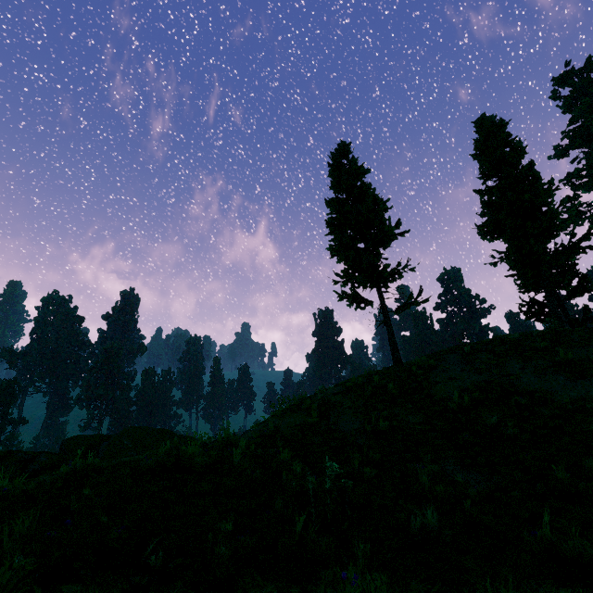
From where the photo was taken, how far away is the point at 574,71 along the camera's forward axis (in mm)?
52875

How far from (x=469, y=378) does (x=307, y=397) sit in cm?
654

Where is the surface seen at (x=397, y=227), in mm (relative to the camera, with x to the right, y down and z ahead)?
(6347, -4318, 18547)

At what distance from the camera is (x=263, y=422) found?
12086 mm

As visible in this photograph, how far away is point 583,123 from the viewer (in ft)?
164

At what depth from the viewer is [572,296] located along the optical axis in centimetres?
2219

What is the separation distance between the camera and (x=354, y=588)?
202cm

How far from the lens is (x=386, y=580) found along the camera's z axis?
2.16m

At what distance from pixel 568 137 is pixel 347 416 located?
67041 mm

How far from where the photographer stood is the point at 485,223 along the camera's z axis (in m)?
19.7

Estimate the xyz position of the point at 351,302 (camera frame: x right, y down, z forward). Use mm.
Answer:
(3463, 378, 18625)

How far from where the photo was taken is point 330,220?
64.1 ft

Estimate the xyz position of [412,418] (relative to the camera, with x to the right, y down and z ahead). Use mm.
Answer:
(3545, 3714, 9039)

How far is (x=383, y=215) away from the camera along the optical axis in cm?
1728

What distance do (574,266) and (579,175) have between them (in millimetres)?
33732
